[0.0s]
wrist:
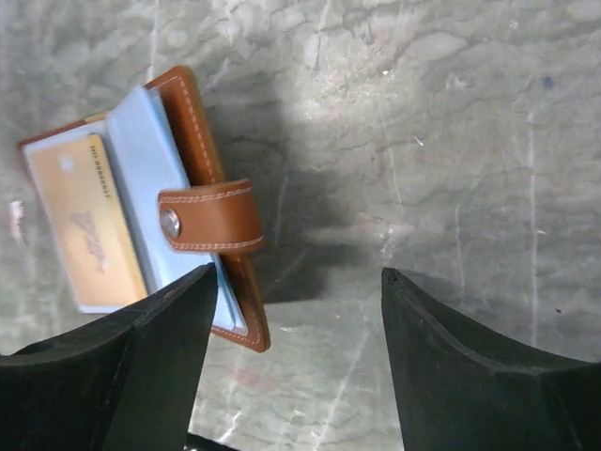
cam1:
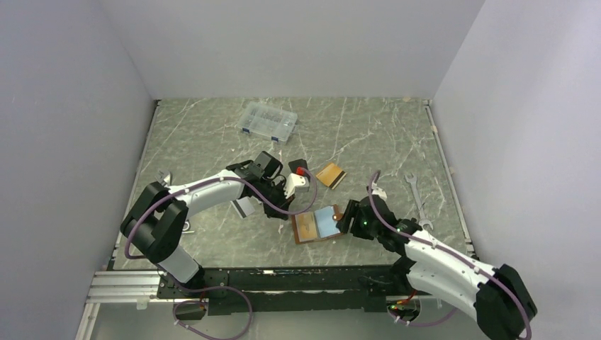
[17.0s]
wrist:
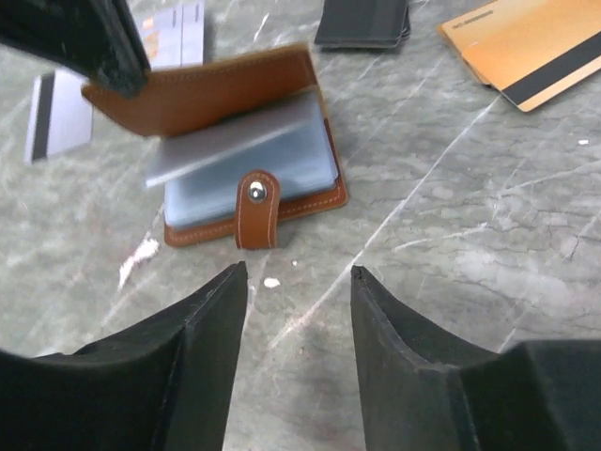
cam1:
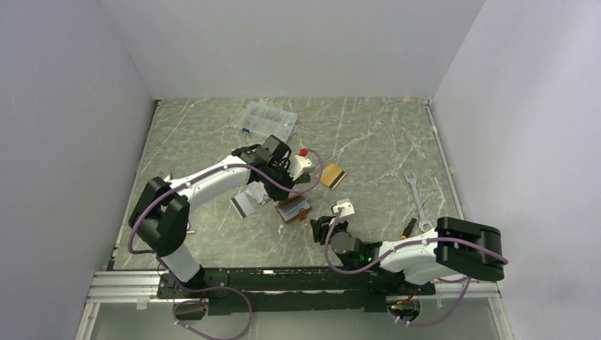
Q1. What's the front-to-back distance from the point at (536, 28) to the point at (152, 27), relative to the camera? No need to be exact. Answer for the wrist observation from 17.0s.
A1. Around 78 millimeters

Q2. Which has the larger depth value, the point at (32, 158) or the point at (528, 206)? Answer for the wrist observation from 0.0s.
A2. The point at (32, 158)

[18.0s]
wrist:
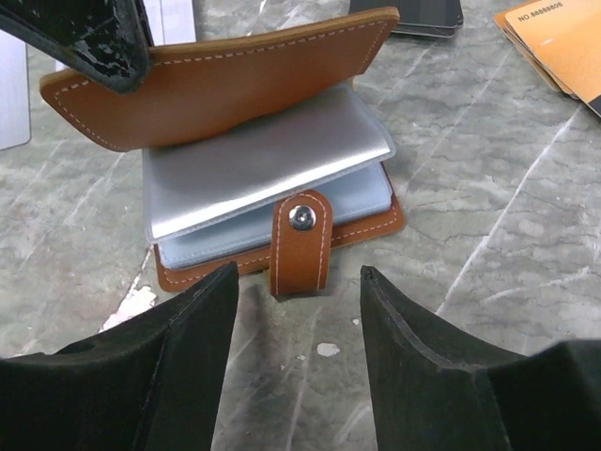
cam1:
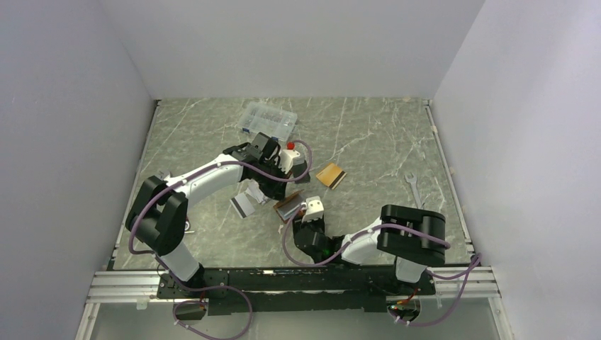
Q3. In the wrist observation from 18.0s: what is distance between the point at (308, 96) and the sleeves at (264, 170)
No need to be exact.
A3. Around 32 millimeters

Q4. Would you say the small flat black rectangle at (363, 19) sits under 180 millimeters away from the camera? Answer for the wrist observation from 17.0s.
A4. No

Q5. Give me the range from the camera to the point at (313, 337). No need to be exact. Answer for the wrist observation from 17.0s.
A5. Around 193 millimeters

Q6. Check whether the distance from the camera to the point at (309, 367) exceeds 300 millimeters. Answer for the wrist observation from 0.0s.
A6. No

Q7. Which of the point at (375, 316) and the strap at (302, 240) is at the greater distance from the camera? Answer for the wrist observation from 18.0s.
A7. The strap at (302, 240)

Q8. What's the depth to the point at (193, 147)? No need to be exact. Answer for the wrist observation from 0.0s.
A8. Around 139 millimeters

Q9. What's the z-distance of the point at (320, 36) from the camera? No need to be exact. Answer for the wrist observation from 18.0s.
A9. Around 117 millimeters

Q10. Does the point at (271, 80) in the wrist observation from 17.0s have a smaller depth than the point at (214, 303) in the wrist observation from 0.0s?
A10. No

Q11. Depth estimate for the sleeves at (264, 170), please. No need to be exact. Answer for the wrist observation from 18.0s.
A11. Around 147 millimeters

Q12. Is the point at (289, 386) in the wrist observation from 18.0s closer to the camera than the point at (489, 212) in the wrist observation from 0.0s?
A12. No

